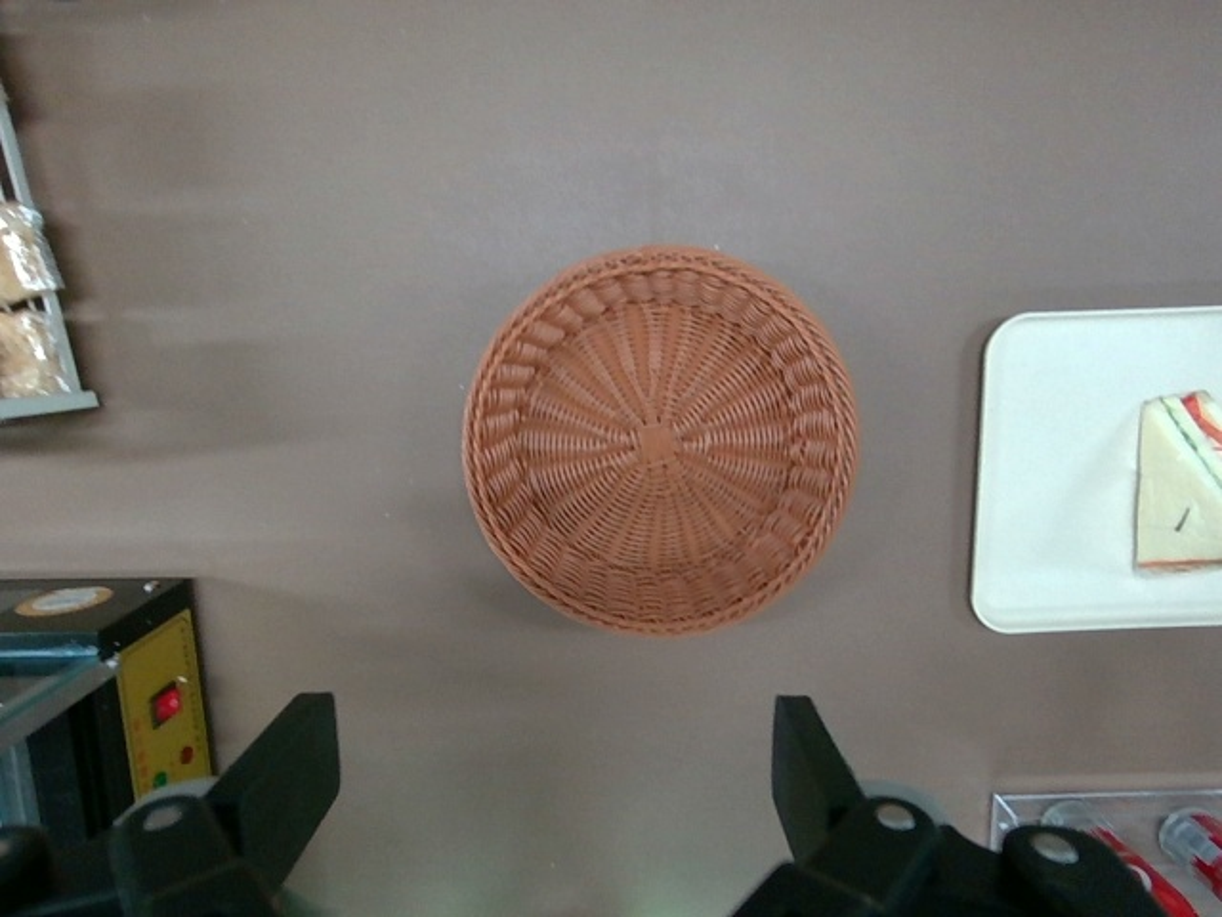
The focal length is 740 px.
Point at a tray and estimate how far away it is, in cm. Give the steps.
Location: (1060, 478)
Edge pixels: (1096, 312), (1096, 629)
Size in the image = 629 - 312 = 317 px
Physical size: about 26.6 cm
Depth = focal length * physical size / size in the image = 740 * 26.6 / 317 = 62.1 cm
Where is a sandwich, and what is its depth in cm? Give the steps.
Location: (1180, 482)
Edge pixels: (1178, 394), (1178, 568)
Size in the image = 568 - 394 = 174 px
Physical size: about 14.6 cm
Depth = focal length * physical size / size in the image = 740 * 14.6 / 174 = 62.1 cm
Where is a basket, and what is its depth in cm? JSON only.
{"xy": [657, 438], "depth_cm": 58.9}
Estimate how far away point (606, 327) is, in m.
0.572
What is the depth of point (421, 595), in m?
0.628
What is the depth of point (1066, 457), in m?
0.602
